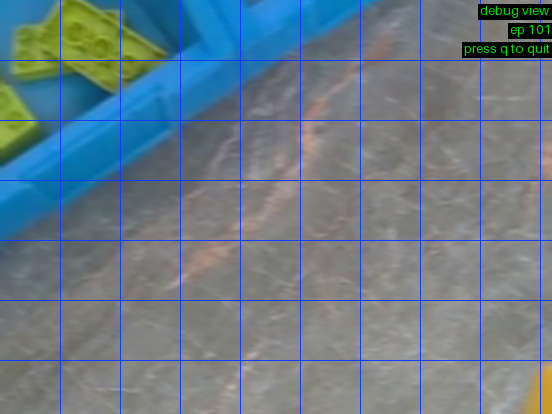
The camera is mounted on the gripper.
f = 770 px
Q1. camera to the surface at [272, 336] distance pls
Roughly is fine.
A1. 0.35 m

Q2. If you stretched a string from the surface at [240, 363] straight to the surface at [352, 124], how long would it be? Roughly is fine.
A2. 0.13 m

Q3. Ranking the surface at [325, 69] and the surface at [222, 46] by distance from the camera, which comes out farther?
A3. the surface at [325, 69]

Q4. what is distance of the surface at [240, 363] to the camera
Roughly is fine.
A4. 0.35 m

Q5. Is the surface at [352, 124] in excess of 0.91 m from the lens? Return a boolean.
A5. false

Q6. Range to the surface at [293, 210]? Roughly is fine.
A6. 0.37 m

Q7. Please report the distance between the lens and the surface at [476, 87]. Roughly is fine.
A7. 0.39 m

